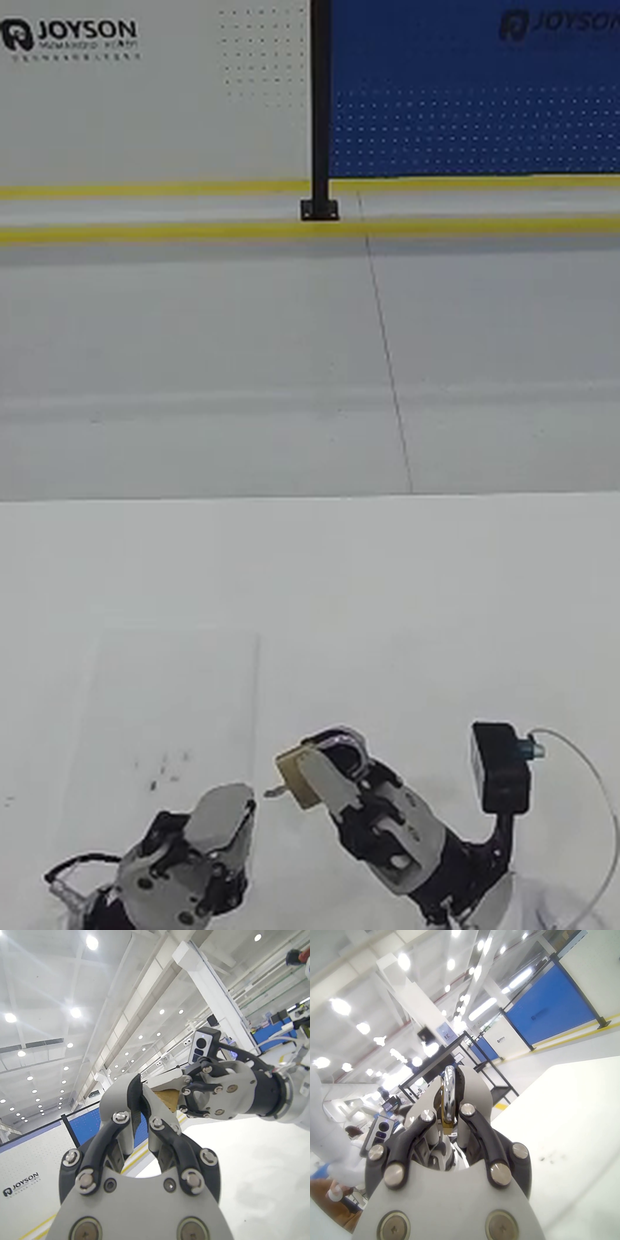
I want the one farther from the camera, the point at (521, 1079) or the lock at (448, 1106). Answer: The point at (521, 1079).
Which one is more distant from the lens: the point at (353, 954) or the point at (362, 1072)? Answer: The point at (362, 1072).
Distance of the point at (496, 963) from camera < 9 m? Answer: Yes.
